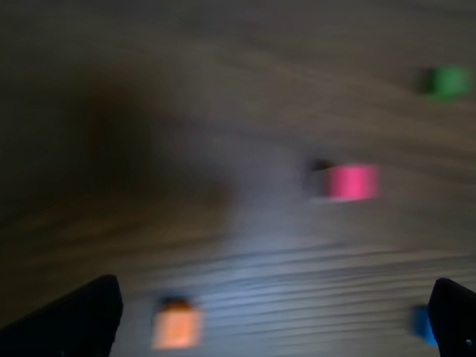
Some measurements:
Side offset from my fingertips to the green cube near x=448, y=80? 165 mm right
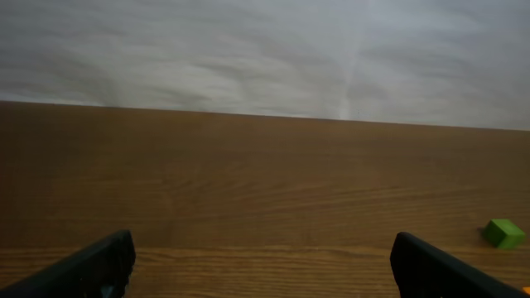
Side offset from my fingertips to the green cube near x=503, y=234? 294 mm right
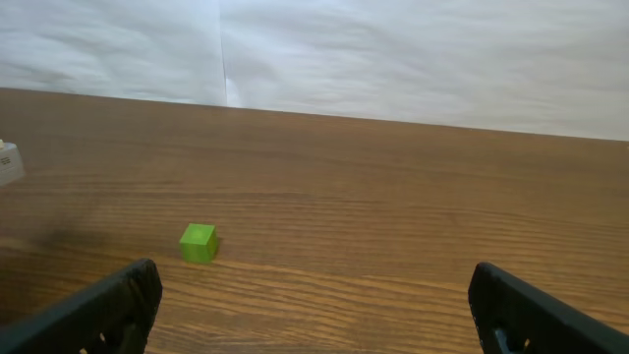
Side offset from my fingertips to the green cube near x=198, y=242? 114 mm left
